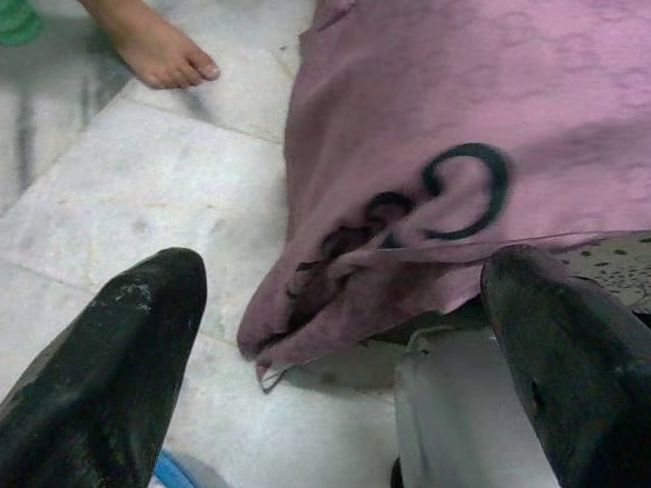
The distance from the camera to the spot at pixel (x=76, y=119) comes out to 27.5 inches.
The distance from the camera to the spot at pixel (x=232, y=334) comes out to 22.4 inches.
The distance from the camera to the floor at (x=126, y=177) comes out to 25.9 inches.
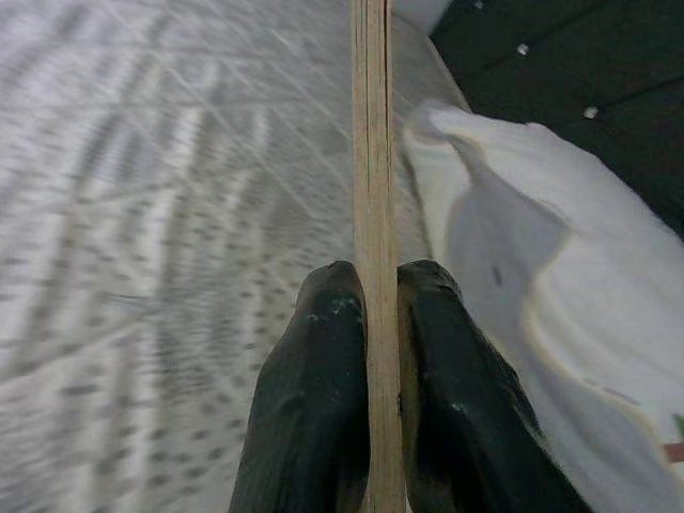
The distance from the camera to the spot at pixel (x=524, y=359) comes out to 14.0 inches.
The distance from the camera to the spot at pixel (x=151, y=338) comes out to 10.8 inches.
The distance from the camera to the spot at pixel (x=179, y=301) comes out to 11.8 inches.
